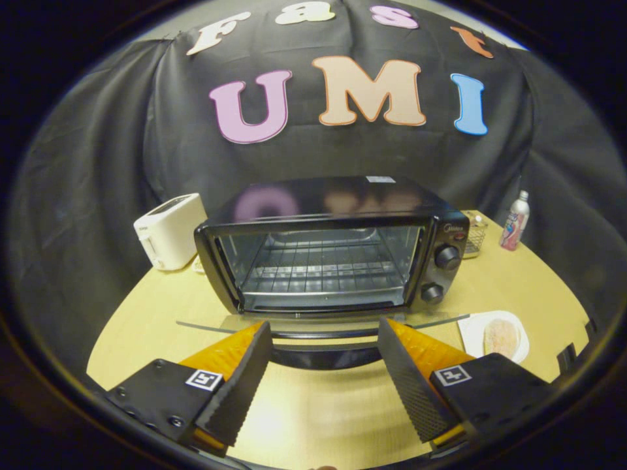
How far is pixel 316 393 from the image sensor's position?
192 mm

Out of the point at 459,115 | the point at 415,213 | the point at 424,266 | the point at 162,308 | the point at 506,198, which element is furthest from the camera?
the point at 506,198

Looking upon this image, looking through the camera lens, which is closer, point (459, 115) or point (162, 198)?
point (459, 115)

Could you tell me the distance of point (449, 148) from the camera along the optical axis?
582 millimetres

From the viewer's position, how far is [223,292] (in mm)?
264

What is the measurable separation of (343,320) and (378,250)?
6.52 inches

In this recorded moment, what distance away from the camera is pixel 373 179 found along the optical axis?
0.360 metres

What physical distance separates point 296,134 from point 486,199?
789 mm

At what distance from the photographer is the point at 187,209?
483 millimetres

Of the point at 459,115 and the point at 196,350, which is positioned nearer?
the point at 196,350

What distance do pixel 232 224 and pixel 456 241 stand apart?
0.254 meters

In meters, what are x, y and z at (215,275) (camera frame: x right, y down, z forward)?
(-0.125, 0.057, 0.247)

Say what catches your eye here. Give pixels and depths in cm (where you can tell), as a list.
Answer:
- small clear glass container (474, 232)
- slim white spray bottle (515, 222)
- toaster oven (329, 245): 42.9 cm
- light wooden round table (323, 405)
- white plate (474, 329): 23.2 cm
- white pop-up toaster (170, 230): 41.9 cm

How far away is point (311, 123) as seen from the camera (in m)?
0.588

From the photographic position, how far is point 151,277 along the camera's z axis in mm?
418

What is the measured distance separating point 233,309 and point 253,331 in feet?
0.612

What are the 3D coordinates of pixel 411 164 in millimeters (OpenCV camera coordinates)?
(327, -277, 635)

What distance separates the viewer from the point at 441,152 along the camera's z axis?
59.4cm
